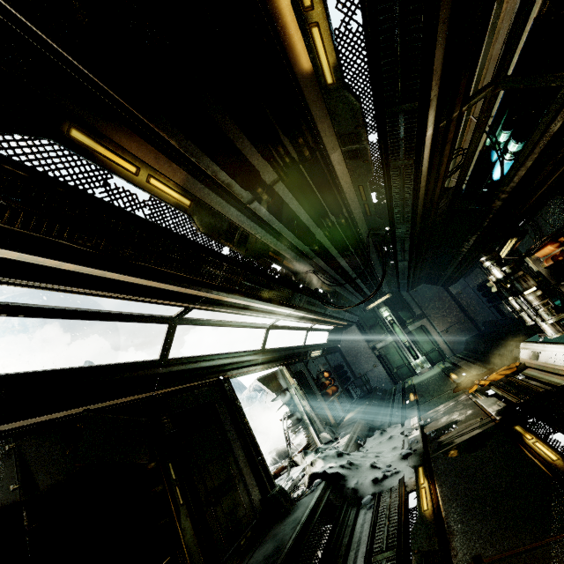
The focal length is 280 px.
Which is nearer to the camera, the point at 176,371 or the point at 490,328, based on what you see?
the point at 176,371

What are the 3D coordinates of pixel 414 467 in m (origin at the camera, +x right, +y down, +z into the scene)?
(2.44, 3.41, 5.18)

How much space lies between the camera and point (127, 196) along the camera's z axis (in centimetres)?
285

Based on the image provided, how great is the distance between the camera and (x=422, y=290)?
1623 centimetres

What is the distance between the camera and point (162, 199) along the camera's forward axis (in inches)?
122

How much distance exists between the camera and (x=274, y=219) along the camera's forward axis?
5.22 metres

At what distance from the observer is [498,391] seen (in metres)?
6.62

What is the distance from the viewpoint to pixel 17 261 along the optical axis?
231 cm

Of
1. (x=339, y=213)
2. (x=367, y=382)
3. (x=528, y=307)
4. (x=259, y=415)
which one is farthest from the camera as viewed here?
(x=259, y=415)

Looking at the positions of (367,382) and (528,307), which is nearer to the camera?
(528,307)

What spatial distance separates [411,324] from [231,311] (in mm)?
13663

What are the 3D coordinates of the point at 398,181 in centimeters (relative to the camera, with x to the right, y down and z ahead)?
(196, -168, 472)

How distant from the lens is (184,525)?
3818 millimetres

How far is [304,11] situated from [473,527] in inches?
213

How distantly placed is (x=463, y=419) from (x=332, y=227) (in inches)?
203

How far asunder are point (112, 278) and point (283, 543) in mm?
4382

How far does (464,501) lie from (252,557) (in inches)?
123

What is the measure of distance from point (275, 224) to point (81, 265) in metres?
3.35

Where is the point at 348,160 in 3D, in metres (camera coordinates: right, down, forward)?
(1.01, -1.84, 4.28)

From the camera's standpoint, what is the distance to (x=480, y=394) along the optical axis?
23.0 feet

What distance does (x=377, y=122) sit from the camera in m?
3.40

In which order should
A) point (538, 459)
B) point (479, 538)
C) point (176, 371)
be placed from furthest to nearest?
point (176, 371) > point (538, 459) > point (479, 538)

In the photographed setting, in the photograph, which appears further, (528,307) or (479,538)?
(528,307)
